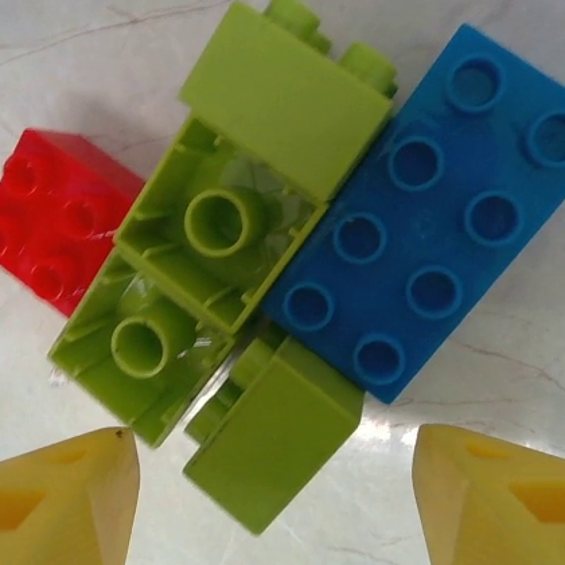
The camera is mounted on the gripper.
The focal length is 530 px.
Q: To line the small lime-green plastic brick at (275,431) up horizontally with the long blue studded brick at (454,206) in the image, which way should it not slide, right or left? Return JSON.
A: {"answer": "left"}
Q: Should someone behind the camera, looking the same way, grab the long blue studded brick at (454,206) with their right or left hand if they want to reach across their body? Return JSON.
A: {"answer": "left"}
